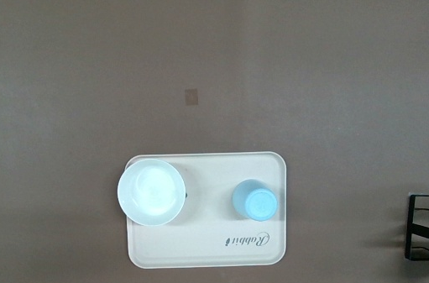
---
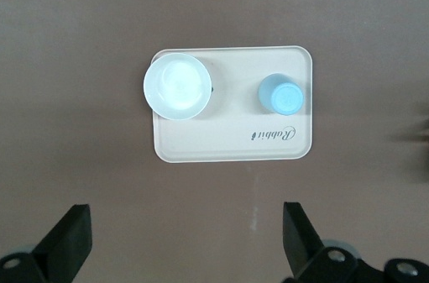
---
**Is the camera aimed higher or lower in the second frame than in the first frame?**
Lower

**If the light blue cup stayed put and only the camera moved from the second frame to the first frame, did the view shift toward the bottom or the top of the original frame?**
The top

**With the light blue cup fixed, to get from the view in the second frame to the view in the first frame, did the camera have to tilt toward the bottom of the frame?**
No

